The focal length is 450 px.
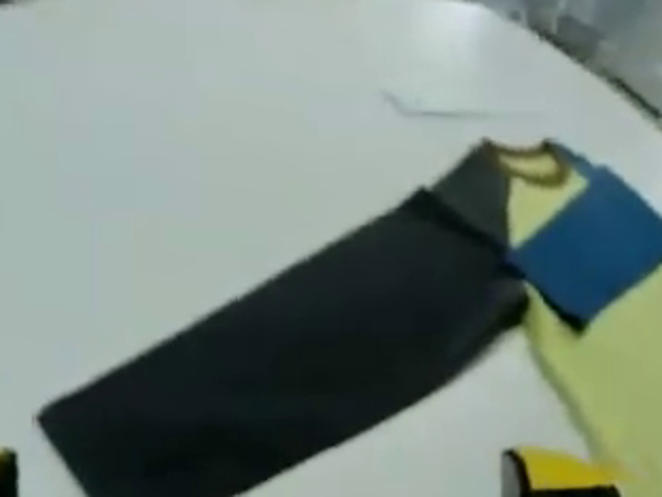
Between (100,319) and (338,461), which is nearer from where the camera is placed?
(338,461)

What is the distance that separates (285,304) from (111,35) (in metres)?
0.507

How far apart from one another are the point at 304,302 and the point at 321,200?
0.103 metres

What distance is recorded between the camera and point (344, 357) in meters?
0.251

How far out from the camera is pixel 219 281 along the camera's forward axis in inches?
10.74

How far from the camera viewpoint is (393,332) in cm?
27.1

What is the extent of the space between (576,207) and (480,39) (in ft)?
1.850

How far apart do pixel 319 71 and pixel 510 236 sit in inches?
12.24

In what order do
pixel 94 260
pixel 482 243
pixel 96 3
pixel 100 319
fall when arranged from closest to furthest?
pixel 100 319 → pixel 94 260 → pixel 482 243 → pixel 96 3

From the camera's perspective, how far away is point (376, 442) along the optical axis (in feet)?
0.725

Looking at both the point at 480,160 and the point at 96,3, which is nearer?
the point at 480,160

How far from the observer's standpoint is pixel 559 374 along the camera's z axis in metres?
0.276

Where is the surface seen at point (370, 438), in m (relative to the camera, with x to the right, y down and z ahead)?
(0.023, 0.099, 0.222)

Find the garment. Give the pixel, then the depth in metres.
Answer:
(408, 330), 0.275 metres

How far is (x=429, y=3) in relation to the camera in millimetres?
991

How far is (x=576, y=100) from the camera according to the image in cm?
71.9

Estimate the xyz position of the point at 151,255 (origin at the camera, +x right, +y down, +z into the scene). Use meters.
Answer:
(-0.115, 0.004, 0.274)

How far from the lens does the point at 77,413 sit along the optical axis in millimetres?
189
